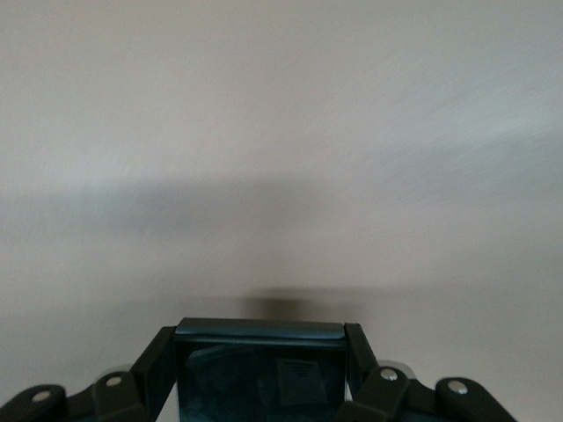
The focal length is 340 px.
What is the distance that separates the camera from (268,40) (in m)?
0.18

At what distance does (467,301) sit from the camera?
0.18m

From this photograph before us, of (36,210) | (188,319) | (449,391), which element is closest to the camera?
(449,391)

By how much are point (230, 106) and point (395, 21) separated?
0.310ft

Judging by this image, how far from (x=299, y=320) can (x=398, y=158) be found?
104 mm

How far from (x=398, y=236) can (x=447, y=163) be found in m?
0.04

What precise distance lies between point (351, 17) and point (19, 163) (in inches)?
8.02

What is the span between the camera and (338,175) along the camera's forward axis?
0.18 meters

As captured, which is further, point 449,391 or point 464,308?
point 464,308

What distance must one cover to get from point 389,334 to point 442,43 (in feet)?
0.51

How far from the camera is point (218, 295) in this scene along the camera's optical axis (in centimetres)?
19.5

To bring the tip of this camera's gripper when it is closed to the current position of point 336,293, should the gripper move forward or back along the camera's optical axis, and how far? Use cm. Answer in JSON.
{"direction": "forward", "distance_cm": 2.5}

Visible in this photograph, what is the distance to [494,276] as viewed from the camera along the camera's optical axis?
7.09 inches

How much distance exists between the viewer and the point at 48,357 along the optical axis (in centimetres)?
21.0

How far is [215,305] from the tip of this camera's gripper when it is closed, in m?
0.04

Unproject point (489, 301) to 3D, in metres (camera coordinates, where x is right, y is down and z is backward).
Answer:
(0.111, 0.048, -0.182)

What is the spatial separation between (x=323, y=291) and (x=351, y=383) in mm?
61

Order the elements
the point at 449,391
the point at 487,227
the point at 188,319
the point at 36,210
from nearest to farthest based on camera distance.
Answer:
the point at 449,391
the point at 188,319
the point at 487,227
the point at 36,210

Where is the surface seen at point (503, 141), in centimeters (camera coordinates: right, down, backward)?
(11.2, -3.6, -17.2)

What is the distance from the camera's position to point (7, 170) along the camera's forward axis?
0.652 ft

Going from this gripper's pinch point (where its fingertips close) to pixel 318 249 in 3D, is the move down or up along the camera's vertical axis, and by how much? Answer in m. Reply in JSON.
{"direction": "up", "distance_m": 0.040}

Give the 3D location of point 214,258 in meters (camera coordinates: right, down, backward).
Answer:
(-0.039, 0.026, -0.193)

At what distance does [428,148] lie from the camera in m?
0.18

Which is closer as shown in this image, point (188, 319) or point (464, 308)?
point (188, 319)

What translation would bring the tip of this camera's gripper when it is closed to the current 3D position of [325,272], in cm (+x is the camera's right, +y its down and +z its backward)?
(3.4, -2.6, -2.4)

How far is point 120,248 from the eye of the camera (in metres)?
0.20
